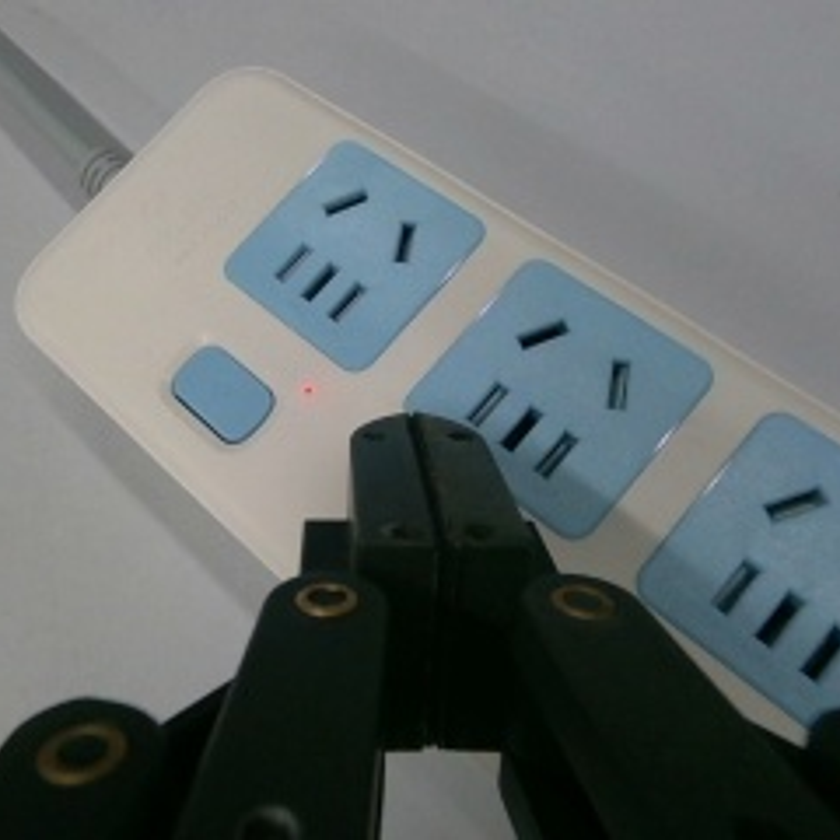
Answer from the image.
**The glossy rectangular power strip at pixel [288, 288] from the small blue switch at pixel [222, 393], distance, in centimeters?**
2.1 cm

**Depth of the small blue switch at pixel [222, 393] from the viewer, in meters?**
0.126 m

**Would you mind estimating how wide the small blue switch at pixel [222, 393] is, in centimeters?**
1.2 cm

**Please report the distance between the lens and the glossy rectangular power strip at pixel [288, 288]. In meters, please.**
0.129 m

